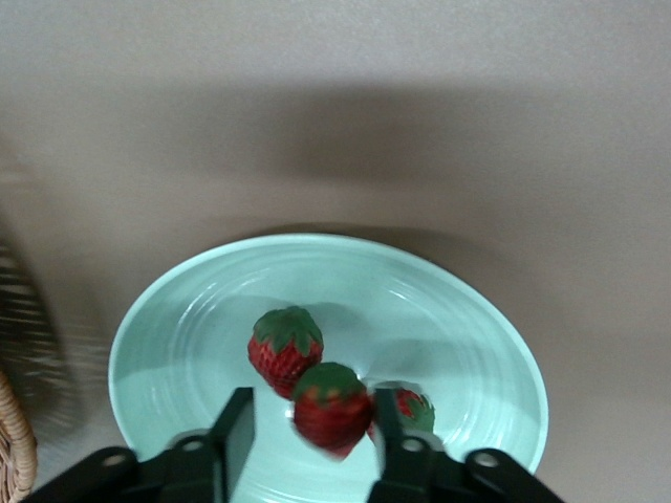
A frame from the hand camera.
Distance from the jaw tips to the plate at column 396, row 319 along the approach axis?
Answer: 1.8 centimetres
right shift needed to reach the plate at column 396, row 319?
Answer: yep
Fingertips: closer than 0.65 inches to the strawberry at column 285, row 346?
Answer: nope
